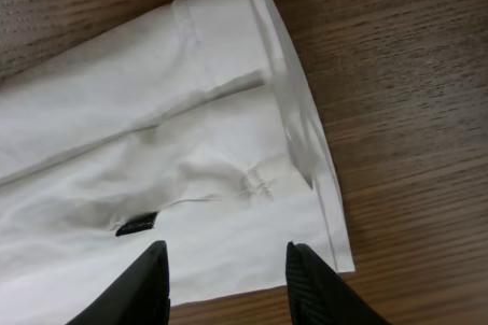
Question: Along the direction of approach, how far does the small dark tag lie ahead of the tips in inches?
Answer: 2.6

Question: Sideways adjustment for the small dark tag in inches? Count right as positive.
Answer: -1.8

